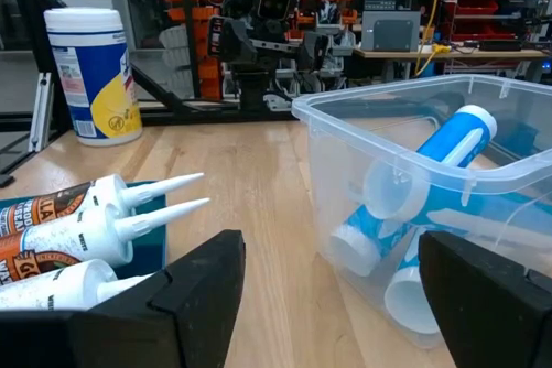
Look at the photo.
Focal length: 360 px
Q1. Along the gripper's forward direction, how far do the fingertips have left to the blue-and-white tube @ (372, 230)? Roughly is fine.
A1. 14 centimeters ahead.

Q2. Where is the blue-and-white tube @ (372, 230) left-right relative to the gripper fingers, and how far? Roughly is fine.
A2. It comes to 4 centimeters to the right.

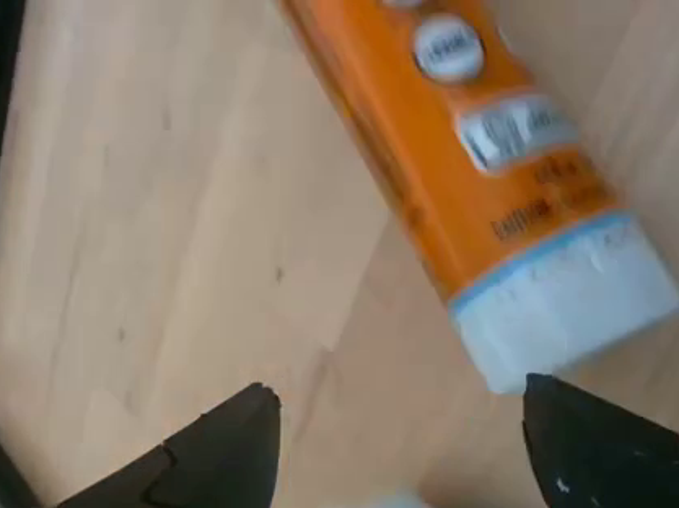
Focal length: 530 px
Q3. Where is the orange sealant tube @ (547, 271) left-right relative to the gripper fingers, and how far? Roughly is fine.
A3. It comes to 4 centimeters to the right.

